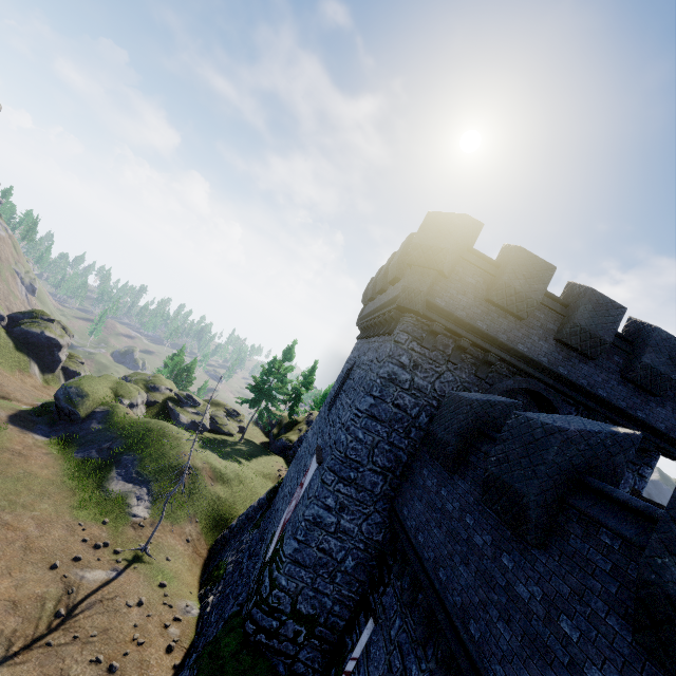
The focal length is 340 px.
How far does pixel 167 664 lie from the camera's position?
11.4 meters

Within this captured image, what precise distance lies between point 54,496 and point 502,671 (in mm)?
20877

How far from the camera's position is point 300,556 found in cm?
1028

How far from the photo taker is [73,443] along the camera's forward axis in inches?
878

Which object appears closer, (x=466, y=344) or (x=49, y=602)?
(x=466, y=344)

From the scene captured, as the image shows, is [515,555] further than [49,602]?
No

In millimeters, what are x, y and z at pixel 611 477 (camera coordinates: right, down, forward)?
(4168, 2137, 5160)

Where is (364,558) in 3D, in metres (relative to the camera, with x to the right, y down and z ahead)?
(0.83, 6.80, 10.44)

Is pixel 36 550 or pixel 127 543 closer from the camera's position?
pixel 36 550

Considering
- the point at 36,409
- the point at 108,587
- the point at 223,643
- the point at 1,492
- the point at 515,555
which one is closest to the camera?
the point at 515,555

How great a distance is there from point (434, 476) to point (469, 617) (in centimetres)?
340

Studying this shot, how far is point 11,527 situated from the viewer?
14.1 metres

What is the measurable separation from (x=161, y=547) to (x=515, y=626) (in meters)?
17.4

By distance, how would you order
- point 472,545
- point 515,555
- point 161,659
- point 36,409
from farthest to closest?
point 36,409 → point 161,659 → point 472,545 → point 515,555

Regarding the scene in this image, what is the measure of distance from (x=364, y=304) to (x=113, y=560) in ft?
56.9

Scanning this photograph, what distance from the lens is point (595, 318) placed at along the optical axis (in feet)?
33.4

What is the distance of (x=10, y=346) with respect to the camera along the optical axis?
33.3m

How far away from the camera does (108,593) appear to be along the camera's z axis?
13.1 metres

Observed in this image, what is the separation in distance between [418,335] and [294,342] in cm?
2829

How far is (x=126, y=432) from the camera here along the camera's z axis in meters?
23.1

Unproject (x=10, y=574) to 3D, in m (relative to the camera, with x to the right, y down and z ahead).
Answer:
(-11.74, 8.45, 12.10)

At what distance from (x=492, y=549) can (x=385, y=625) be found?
182 inches

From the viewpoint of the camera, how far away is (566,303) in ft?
35.1
